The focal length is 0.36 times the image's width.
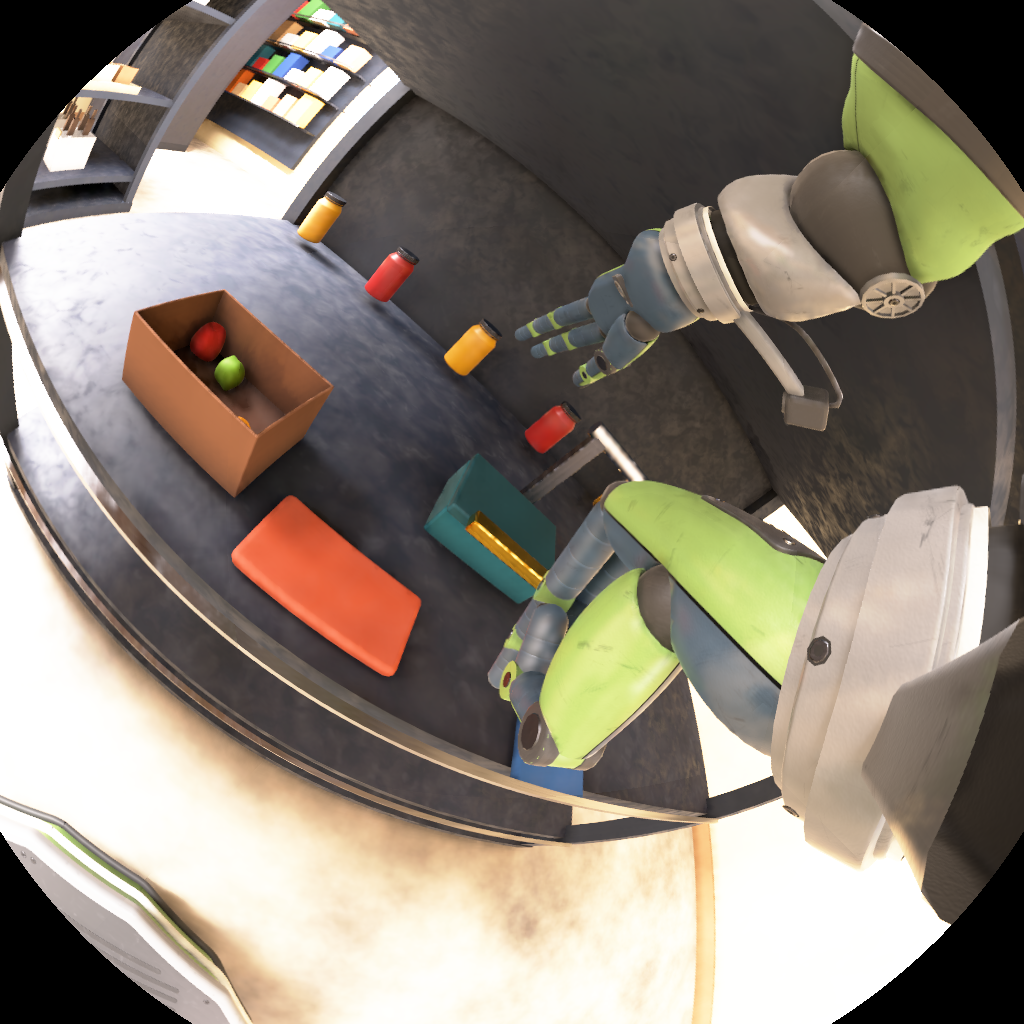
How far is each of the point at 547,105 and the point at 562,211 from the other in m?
0.42

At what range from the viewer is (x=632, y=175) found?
0.952 feet

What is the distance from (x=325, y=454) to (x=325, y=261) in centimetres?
62.8

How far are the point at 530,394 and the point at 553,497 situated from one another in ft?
0.93

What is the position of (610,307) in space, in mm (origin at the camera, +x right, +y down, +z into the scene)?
(64, -133, 205)

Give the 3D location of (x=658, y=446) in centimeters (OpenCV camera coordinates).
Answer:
(39.2, -17.5, 90.9)

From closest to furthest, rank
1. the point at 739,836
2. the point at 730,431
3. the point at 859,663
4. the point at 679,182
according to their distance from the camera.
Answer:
the point at 859,663 < the point at 679,182 < the point at 730,431 < the point at 739,836

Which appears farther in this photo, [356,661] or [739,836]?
[739,836]

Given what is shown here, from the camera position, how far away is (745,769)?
1.40m

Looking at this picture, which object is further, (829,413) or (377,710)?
(829,413)

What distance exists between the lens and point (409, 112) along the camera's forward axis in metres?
0.47

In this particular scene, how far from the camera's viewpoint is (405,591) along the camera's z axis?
31.7 centimetres

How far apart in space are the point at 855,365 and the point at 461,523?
0.43 meters

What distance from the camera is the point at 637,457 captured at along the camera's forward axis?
0.94 meters

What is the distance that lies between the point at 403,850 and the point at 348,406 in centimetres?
92.7

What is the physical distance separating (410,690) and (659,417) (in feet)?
2.79

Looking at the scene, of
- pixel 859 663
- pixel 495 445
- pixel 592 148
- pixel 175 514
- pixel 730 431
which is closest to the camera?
pixel 859 663

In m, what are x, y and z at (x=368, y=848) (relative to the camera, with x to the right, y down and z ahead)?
(-0.314, 0.736, 0.507)

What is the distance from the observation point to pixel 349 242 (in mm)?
679

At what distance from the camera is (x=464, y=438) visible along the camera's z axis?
2.046ft

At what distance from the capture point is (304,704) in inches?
18.91

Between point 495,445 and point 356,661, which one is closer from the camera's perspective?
point 356,661

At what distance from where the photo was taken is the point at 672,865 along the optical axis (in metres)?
1.04
